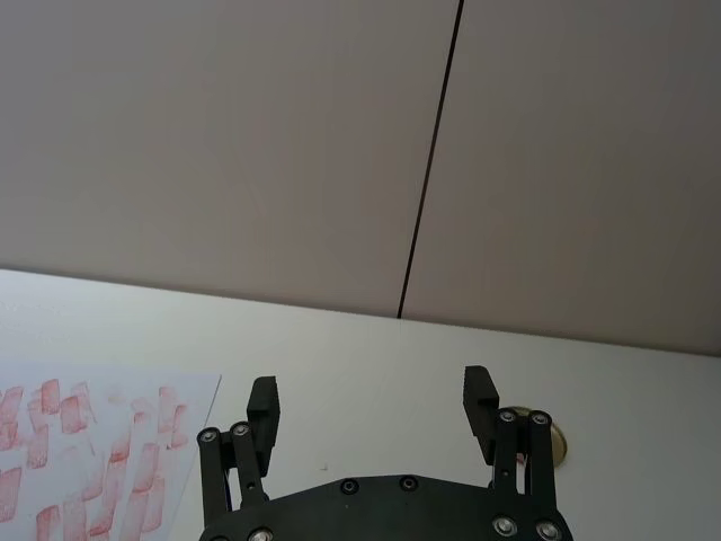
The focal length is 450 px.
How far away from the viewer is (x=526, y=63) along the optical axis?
1.318 feet

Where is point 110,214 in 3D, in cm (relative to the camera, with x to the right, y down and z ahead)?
(-27.8, -6.3, 49.4)

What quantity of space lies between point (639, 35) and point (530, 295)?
0.929ft

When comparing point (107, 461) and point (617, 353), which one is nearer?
point (107, 461)

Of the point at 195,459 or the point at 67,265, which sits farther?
the point at 67,265

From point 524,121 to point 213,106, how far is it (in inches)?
11.90

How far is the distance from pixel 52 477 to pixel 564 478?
39.8 centimetres

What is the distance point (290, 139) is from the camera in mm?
444

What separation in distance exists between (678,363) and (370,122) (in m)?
0.459

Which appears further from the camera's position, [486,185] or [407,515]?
[486,185]

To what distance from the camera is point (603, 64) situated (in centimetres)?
39.9

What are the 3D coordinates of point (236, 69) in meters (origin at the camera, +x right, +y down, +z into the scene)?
(-0.114, -0.188, 0.411)

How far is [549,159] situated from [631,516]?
12.77 inches

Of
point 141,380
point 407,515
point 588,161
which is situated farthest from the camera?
point 588,161

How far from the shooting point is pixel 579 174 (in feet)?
1.489

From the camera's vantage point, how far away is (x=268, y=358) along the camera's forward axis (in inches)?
17.39

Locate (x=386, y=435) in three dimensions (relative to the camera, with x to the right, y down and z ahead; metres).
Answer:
(0.025, 0.143, 0.385)

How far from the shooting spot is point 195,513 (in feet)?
1.006

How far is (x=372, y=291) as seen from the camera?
539mm

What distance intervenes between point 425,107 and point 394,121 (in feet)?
0.103

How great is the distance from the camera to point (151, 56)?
1.337 feet

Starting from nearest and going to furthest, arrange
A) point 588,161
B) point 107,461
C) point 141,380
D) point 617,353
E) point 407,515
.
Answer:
point 407,515 < point 107,461 < point 141,380 < point 588,161 < point 617,353

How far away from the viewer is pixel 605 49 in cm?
39.3
